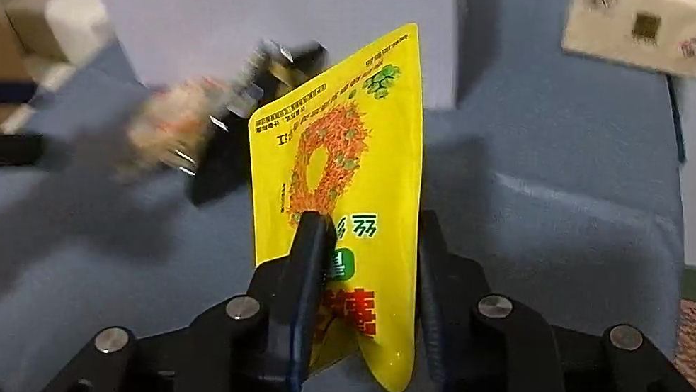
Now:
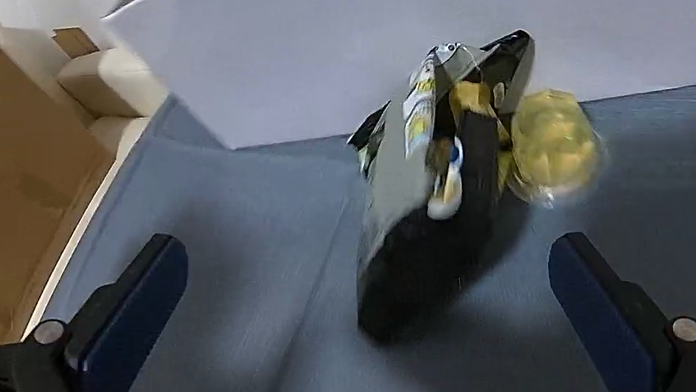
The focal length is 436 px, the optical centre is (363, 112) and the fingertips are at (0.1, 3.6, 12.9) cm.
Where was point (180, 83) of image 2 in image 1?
[125, 31]
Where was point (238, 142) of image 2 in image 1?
[148, 80]
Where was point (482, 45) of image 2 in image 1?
[293, 49]
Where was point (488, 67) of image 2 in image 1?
[292, 60]
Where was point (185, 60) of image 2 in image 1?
[129, 22]
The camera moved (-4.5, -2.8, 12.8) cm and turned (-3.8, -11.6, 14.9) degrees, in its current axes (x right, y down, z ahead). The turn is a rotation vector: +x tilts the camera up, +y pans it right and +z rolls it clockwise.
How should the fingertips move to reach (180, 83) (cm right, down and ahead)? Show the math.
Same point in image 1: (125, 31)
Lens distortion: too large to triangulate
Estimated depth ≈ 22.8 cm
Right of the camera ≈ -10.2 cm
Down from the camera ≈ -1.6 cm
From the fingertips = (right, down, depth) - fingertips = (-10.2, -1.6, 22.8) - (0.1, 3.6, 12.9) = (-10.3, -5.2, 9.9) cm
Would the fingertips close on that exact spot? no
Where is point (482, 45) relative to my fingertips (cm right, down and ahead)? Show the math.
Same point in image 1: (293, 49)
Lens distortion: small
With the camera's turn undone = (293, 49) rotated by (3.8, 11.6, -14.9) degrees = (363, 29)
Shift in x = 363 - 482 = -119 px
Pixels from centre = 363 - 363 = 0 px
Depth = (focal length · move right - pixels from centre · move ahead) / shift = (436 · (-4.5) - 0 · 12.8) / (-119) = (-1962 - 0) / (-119) = -1962 / (-119) = 16.5 cm
Right of the camera = (x - centre x) · depth / focal length = (482 - 363) · 16.5 / 436 = 4.5 cm
Down from the camera = (y - centre y) · depth / focal length = (45 - 112) · 16.5 / 436 = -2.5 cm
From the fingertips = (right, down, depth) - fingertips = (4.5, -2.5, 16.5) - (0.1, 3.6, 12.9) = (4.4, -6.1, 3.6) cm
Would the fingertips close on that exact spot? no
